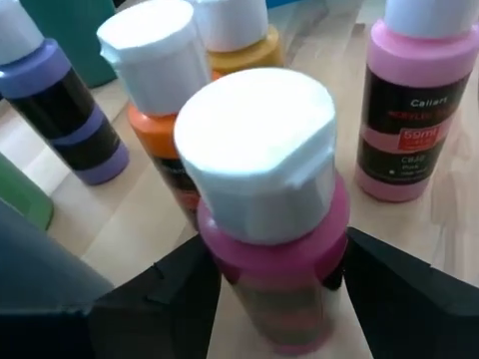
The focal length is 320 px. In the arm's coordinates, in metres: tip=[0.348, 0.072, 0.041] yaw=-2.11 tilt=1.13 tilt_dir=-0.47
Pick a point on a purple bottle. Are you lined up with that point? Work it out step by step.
Purple bottle: pixel (28, 71)
Spot straight below the gripper: (282, 238)
Gap right in the image: about -0.101 m
Gap up in the image: about 0.066 m
Image right, in the arm's axes = (cos(yaw), sin(yaw)) = (cos(-2.11), sin(-2.11)) = (-0.513, -0.858)
Image up, in the arm's axes = (-sin(yaw), cos(yaw)) = (0.858, -0.513)
Move = gap right * image right + gap up * image up = -0.101 * (-0.513, -0.858) + 0.066 * (0.858, -0.513) = (0.108, 0.053) m
Target = tip + move = (0.348, 0.072) + (0.108, 0.053) = (0.456, 0.125) m
Distance to move = sqrt(0.108^2 + 0.053^2) = 0.120 m
Lined up (within 0.02 m)? 0.120 >= 0.02, so no
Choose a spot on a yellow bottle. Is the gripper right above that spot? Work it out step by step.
Yellow bottle: pixel (241, 39)
Spot straight below the gripper: (282, 238)
Gap right in the image: about -0.006 m
Gap up in the image: about 0.044 m
Image right, in the arm's axes = (cos(yaw), sin(yaw)) = (cos(-2.11), sin(-2.11)) = (-0.513, -0.858)
Image up, in the arm's axes = (-sin(yaw), cos(yaw)) = (0.858, -0.513)
Move = gap right * image right + gap up * image up = -0.006 * (-0.513, -0.858) + 0.044 * (0.858, -0.513) = (0.041, -0.017) m
Target = tip + move = (0.348, 0.072) + (0.041, -0.017) = (0.389, 0.055) m
Distance to move = sqrt(0.041^2 + (-0.017)^2) = 0.044 m
Lined up (within 0.02 m)? 0.044 >= 0.02, so no
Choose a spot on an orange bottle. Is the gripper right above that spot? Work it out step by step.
Orange bottle: pixel (153, 50)
Spot straight below the gripper: (282, 238)
Gap right in the image: about -0.026 m
Gap up in the image: about 0.014 m
Image right, in the arm's axes = (cos(yaw), sin(yaw)) = (cos(-2.11), sin(-2.11)) = (-0.513, -0.858)
Image up, in the arm's axes = (-sin(yaw), cos(yaw)) = (0.858, -0.513)
Move = gap right * image right + gap up * image up = -0.026 * (-0.513, -0.858) + 0.014 * (0.858, -0.513) = (0.025, 0.015) m
Target = tip + move = (0.348, 0.072) + (0.025, 0.015) = (0.373, 0.087) m
Distance to move = sqrt(0.025^2 + 0.015^2) = 0.029 m
Lined up (within 0.02 m)? 0.029 >= 0.02, so no
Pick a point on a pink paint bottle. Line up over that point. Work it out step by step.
Pink paint bottle: pixel (427, 35)
Spot straight below the gripper: (282, 238)
Gap right in the image: about 0.048 m
Gap up in the image: about 0.031 m
Image right, in the arm's axes = (cos(yaw), sin(yaw)) = (cos(-2.11), sin(-2.11)) = (-0.513, -0.858)
Image up, in the arm's axes = (-sin(yaw), cos(yaw)) = (0.858, -0.513)
Move = gap right * image right + gap up * image up = 0.048 * (-0.513, -0.858) + 0.031 * (0.858, -0.513) = (0.002, -0.057) m
Target = tip + move = (0.348, 0.072) + (0.002, -0.057) = (0.350, 0.015) m
Distance to move = sqrt(0.002^2 + (-0.057)^2) = 0.057 m
Lined up already (within 0.02 m)? 0.057 >= 0.02, so no
